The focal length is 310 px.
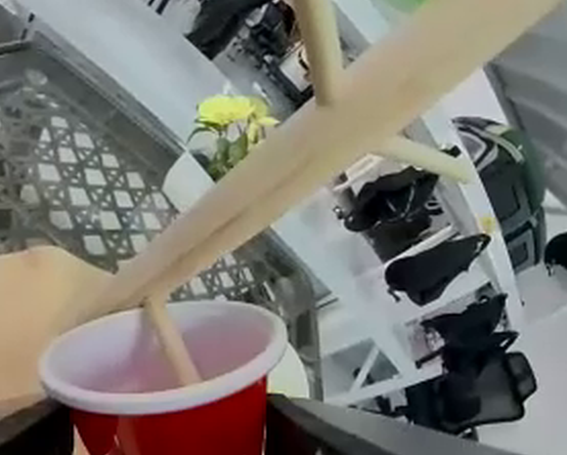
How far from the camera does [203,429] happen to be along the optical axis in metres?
0.059

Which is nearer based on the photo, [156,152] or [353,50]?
[156,152]

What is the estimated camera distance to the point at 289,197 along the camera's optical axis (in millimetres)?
90

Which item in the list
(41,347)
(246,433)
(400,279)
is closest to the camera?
(246,433)

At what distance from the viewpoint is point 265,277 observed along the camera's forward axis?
483mm

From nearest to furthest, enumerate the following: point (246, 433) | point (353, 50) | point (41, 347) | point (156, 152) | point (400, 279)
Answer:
point (246, 433) < point (41, 347) < point (156, 152) < point (400, 279) < point (353, 50)

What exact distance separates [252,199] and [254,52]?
549.2cm

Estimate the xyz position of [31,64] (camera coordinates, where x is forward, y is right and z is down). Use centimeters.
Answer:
(29.3, -31.1, -23.1)

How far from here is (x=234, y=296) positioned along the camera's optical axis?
0.396 meters

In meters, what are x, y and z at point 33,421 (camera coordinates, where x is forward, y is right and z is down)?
(0.048, -0.055, 0.047)

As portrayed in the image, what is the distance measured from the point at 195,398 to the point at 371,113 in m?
0.077

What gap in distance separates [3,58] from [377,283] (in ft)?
4.170

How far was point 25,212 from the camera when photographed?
20.3cm

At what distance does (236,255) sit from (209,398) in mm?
398

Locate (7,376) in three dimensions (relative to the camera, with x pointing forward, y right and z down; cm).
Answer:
(11.7, -15.2, 8.8)

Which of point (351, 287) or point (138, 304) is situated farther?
point (351, 287)

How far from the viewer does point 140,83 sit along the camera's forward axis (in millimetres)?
541

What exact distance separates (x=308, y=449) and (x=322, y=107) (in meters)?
0.083

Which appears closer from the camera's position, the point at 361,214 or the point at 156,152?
the point at 156,152

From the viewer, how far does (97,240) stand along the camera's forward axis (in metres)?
0.257

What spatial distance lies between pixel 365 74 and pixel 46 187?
0.290m

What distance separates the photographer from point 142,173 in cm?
37.4

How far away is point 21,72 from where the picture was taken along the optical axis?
10.70 inches
